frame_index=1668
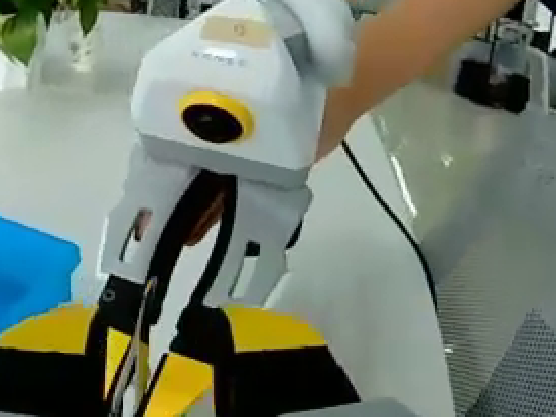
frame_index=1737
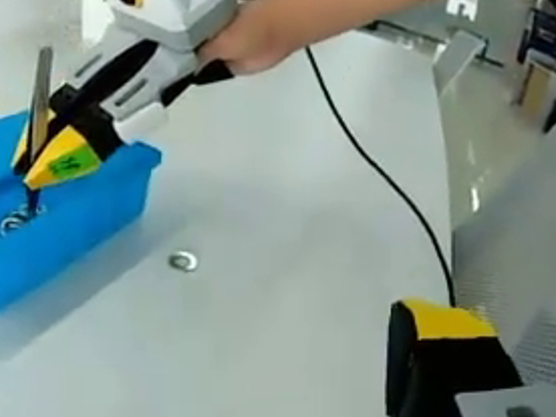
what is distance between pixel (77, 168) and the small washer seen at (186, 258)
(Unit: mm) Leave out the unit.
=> 98
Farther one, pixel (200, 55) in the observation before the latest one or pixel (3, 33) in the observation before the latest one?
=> pixel (3, 33) in the observation before the latest one
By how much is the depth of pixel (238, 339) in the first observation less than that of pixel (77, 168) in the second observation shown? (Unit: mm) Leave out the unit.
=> 141
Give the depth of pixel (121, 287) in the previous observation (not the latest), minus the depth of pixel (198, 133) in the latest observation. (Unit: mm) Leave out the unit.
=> -292
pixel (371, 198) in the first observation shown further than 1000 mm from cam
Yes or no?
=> no
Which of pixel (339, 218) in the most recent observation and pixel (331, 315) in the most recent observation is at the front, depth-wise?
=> pixel (331, 315) in the most recent observation
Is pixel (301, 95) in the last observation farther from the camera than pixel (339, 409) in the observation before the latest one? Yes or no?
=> yes
